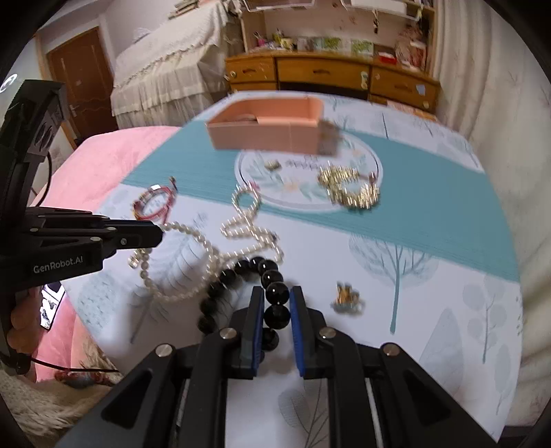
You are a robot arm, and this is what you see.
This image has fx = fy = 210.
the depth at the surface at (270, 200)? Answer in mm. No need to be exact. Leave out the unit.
233
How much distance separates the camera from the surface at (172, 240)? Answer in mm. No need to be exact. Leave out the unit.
214
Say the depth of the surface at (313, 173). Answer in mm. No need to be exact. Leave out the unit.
255
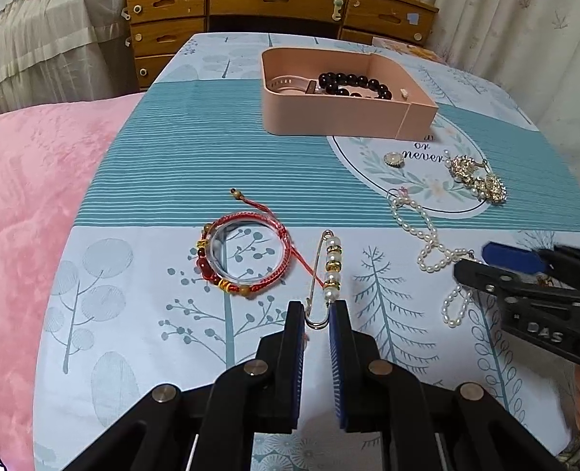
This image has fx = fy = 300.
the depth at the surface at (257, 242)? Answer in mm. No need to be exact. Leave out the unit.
206
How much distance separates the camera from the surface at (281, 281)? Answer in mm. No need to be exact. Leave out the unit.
192
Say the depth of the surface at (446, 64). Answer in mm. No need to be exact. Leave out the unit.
773
